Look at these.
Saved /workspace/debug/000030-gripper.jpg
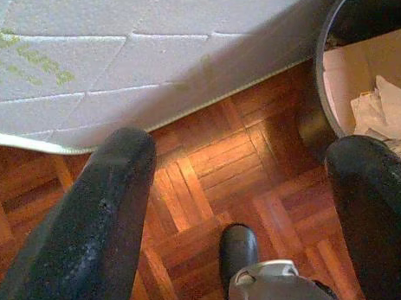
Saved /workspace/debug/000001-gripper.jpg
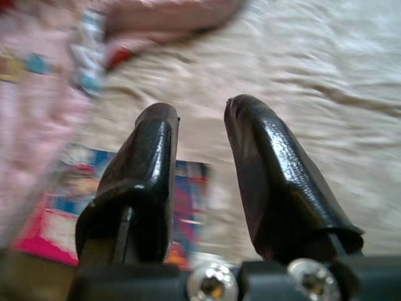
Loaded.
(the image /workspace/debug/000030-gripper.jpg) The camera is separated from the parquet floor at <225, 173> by 67.6 centimetres.
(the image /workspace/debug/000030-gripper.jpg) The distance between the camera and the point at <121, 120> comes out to 55.9 centimetres.
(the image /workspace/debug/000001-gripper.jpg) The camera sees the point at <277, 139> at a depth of 6.8 centimetres.
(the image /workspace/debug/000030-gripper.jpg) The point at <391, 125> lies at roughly 49.2 centimetres from the camera.
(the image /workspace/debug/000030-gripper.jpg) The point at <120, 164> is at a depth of 7.7 centimetres.
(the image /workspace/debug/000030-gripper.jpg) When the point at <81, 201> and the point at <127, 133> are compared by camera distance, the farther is the point at <127, 133>.
